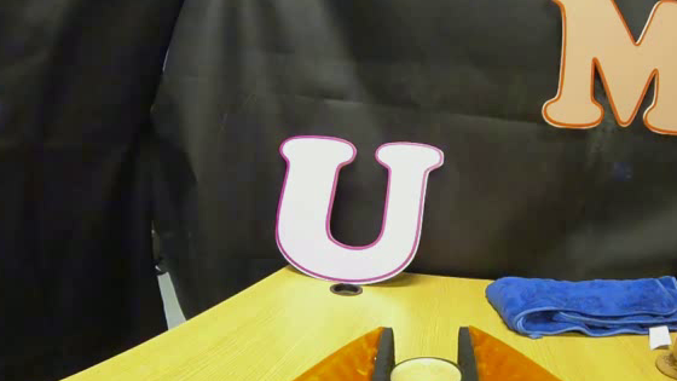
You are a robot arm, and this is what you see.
Query: Guess how far the blue towel located at column 585, row 305 is from the lens.
Result: 45.6cm.
Query: Depth estimate for the spot at column 311, row 88, please.
Result: 72.7cm.
Query: Give me the range from the camera to the spot at column 103, row 85.
Result: 68.3cm.
Query: Please report how much more distance separates the camera from the spot at column 119, row 7 than from the spot at column 670, row 139.
Result: 14.2cm.
Query: The spot at column 571, row 120 closer than 100cm to the lens? Yes or no?
Result: Yes.
Query: Say the depth of the spot at column 648, row 190.
Result: 54.5cm.
Query: please estimate depth for the spot at column 538, row 38
Result: 57.9cm.
Query: What is the distance between the spot at column 119, row 7 and the blue towel located at column 585, row 305, measured point to point?
Result: 107.7cm.
